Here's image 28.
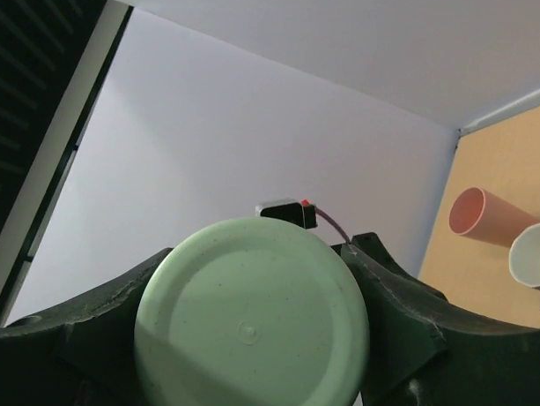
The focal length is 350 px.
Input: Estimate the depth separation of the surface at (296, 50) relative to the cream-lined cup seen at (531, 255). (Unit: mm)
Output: 383 mm behind.
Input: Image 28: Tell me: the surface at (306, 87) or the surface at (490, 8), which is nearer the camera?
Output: It's the surface at (490, 8).
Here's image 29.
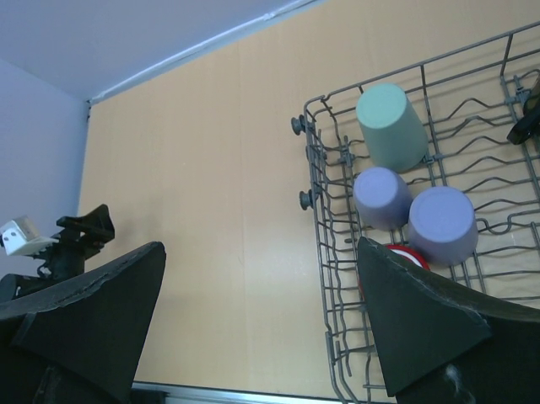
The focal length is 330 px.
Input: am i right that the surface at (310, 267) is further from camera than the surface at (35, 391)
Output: Yes.
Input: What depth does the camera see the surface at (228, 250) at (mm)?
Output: Its depth is about 614 mm.
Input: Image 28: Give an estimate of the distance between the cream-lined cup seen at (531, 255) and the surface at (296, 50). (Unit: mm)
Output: Estimated: 645 mm.
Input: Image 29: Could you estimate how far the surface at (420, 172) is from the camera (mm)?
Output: It's 489 mm away.
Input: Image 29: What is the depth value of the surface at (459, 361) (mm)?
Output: I'd estimate 64 mm.
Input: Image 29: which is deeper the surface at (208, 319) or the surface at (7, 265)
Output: The farther one is the surface at (7, 265).
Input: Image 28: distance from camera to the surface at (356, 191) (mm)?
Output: The depth is 906 mm.
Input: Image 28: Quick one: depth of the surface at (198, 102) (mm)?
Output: Somewhere near 892 mm.
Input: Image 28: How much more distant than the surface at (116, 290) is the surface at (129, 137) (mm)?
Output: I'd say 775 mm.
